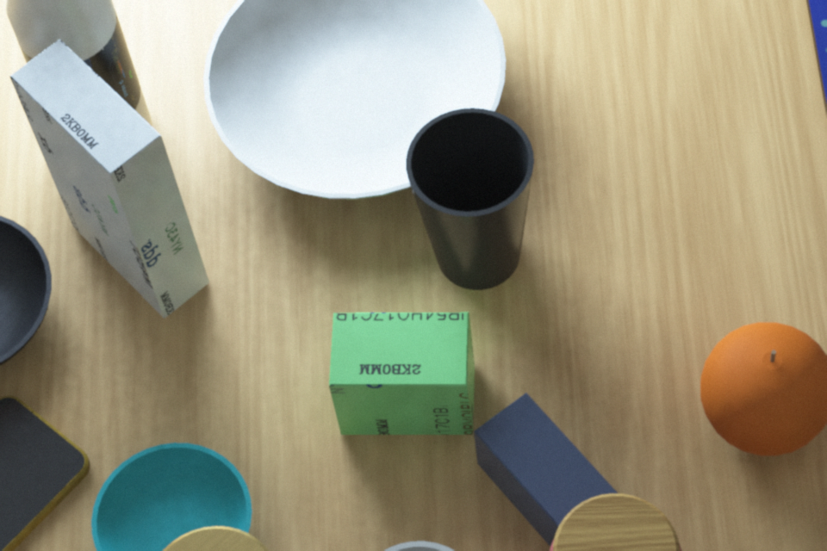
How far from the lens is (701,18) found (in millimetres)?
1337

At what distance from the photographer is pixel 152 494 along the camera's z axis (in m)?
1.197

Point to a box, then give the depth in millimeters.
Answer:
(402, 373), 1155 millimeters

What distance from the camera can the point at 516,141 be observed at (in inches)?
46.84

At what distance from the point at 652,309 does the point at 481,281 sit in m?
0.102

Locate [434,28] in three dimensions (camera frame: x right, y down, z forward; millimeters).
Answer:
(13, -157, 1332)

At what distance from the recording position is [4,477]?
3.955 ft

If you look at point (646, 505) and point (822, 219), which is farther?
point (822, 219)

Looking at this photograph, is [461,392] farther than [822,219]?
No

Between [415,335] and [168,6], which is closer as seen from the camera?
[415,335]

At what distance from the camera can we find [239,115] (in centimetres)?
130.3

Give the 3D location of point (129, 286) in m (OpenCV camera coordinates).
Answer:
(-0.172, 0.007, 1.271)

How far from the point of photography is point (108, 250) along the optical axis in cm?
125.6

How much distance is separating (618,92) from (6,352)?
0.409 meters

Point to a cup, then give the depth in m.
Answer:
(472,179), 1.240 m

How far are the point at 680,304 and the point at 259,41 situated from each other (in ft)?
1.045

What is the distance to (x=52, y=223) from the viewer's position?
129.8cm

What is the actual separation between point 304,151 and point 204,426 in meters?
0.193

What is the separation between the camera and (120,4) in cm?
137.7
